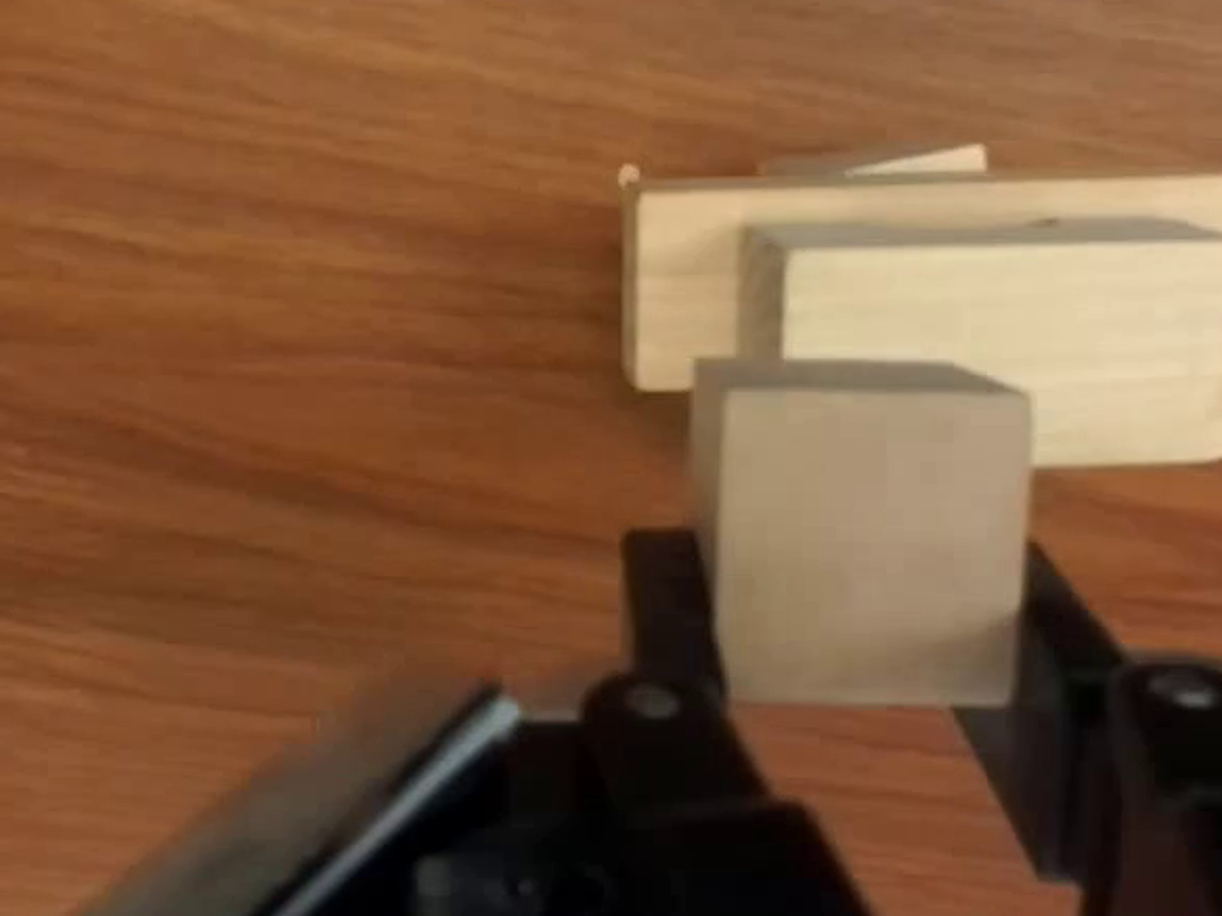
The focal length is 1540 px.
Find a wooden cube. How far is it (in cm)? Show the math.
Location: (860, 455)
Endpoints: (699, 532), (1026, 532)
Span in pixels = 1026 - 699 = 327 px
Physical span ≈ 3.3 cm
Depth = focal length * physical span / span in pixels = 1540 * 3.3 / 327 = 15.5 cm
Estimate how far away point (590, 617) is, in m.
0.298
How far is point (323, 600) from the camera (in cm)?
29.1
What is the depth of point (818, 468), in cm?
15.4
